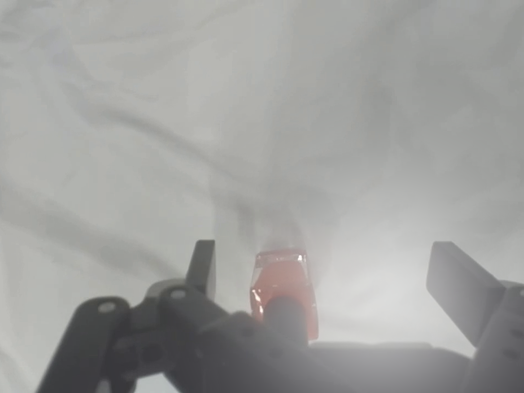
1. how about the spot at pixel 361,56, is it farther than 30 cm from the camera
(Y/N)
N
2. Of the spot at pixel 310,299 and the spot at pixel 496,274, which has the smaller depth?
the spot at pixel 310,299
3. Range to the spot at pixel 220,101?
about 19.4 cm
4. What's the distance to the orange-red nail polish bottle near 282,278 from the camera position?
about 17.7 cm
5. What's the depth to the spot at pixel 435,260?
about 15.8 cm
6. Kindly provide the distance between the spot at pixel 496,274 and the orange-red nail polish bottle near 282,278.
about 11.3 cm
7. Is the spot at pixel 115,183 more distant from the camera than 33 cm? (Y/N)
N
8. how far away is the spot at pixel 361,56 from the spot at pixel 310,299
about 11.3 cm
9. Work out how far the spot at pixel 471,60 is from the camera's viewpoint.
about 18.6 cm
